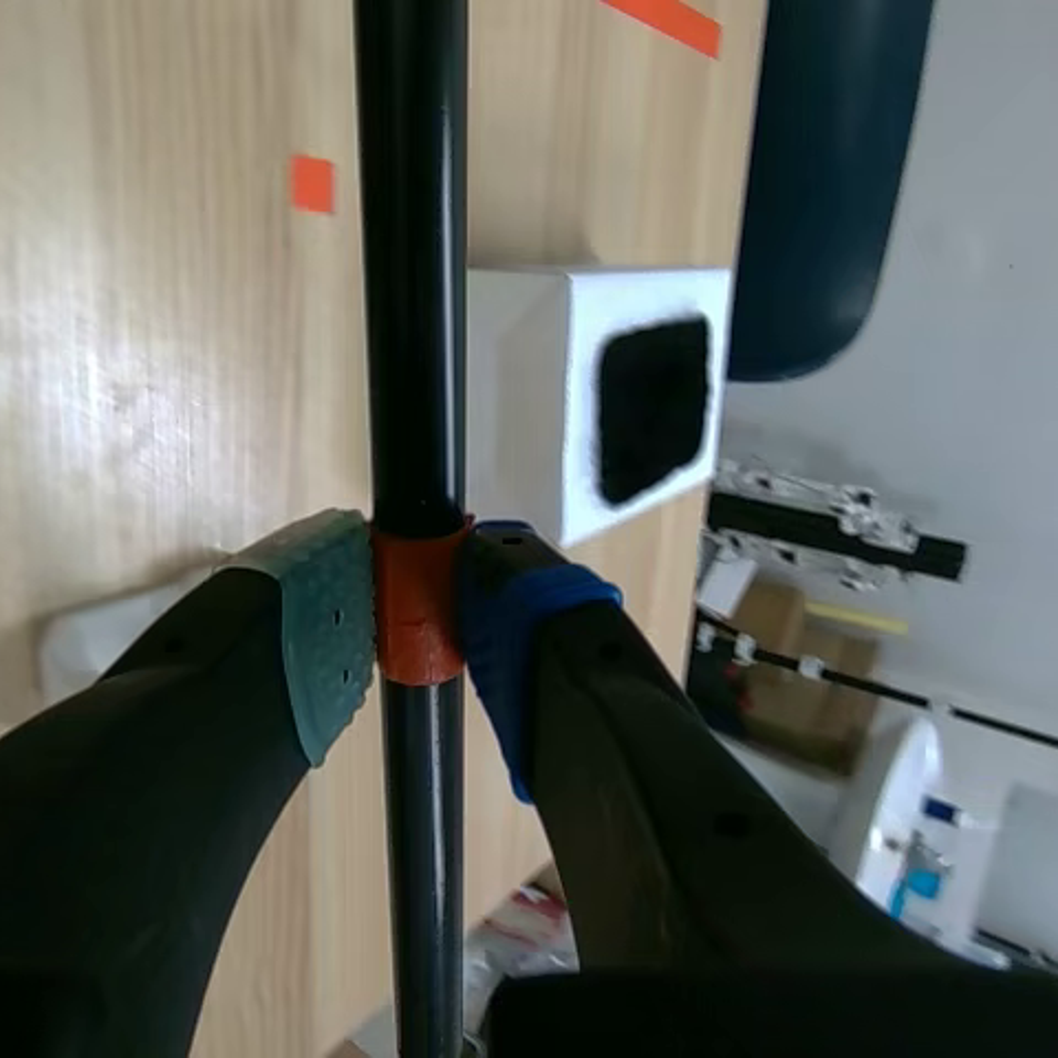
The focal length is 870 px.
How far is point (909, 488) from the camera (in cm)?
188.8
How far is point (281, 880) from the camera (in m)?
0.392
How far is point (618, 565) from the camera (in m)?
0.578
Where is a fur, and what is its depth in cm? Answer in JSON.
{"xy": [651, 406], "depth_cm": 39.5}
